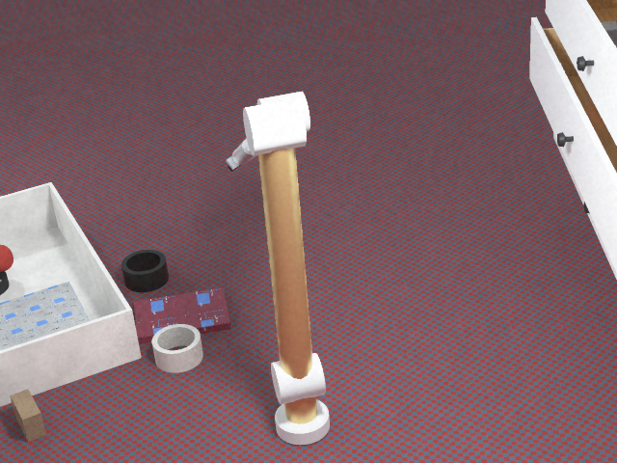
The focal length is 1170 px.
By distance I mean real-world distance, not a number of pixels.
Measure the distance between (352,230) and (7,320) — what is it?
809 millimetres

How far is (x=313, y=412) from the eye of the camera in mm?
2121

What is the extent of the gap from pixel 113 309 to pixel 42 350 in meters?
0.230

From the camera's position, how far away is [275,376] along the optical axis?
2082mm

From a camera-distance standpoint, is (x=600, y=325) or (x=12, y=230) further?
(x=12, y=230)

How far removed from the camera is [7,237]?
2.785m

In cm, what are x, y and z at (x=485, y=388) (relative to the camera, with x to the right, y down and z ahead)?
(33.4, 29.6, 221.8)

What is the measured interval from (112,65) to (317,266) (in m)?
1.342

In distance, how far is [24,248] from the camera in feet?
9.052

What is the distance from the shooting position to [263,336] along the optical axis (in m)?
2.407

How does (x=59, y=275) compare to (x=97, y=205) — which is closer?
(x=59, y=275)

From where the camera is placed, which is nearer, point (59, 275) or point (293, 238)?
point (293, 238)

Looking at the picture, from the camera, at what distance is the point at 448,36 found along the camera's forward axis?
11.902 ft

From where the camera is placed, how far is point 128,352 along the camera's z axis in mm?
2356

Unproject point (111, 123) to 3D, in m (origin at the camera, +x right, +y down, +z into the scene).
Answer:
(-0.552, -0.301, 3.288)

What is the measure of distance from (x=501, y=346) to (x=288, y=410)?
1.556 ft

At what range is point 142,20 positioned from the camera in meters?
3.928
